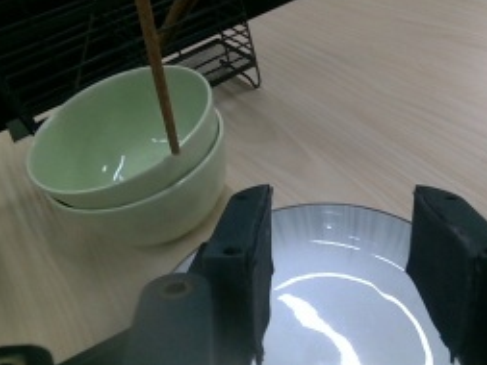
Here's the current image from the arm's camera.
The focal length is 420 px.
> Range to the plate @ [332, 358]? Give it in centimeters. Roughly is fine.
about 21cm
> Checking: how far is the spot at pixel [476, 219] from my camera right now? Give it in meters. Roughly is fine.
about 0.08m
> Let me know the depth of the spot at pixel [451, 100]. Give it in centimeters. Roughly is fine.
about 35cm
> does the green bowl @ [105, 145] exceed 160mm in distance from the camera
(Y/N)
Y
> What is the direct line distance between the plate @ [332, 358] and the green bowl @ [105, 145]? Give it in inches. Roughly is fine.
about 9in
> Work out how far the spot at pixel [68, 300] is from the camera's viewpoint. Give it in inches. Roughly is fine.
about 12in
